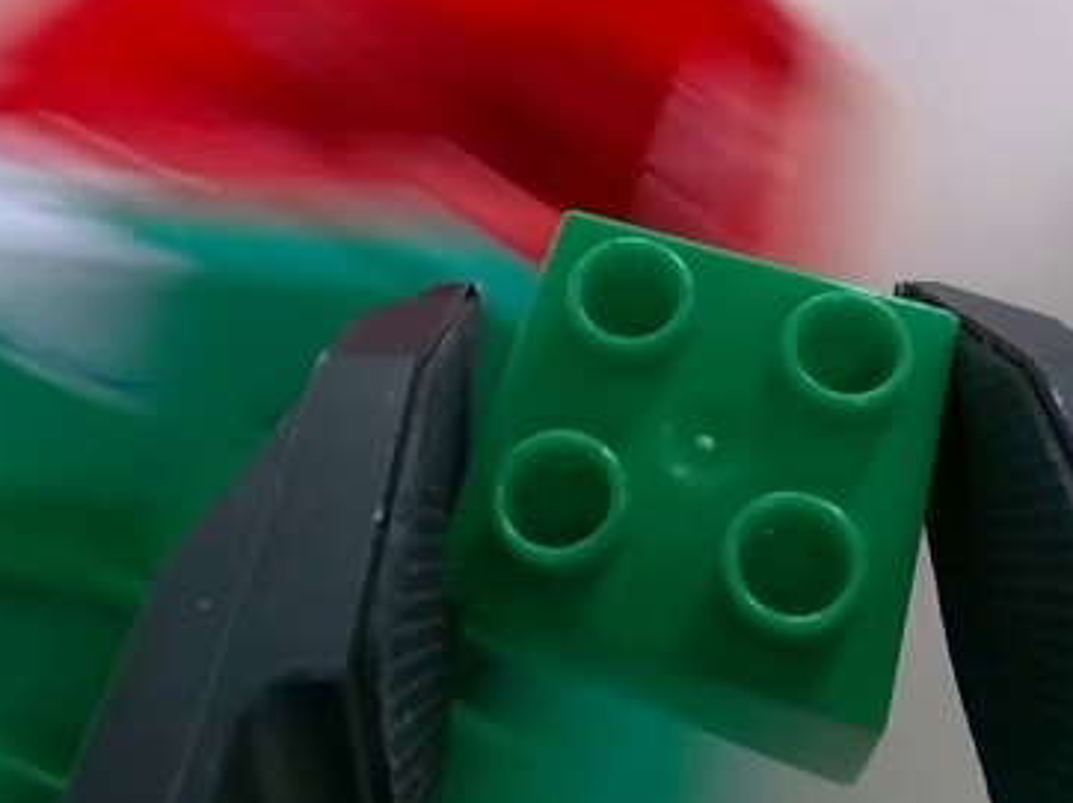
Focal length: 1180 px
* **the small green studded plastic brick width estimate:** 32 millimeters
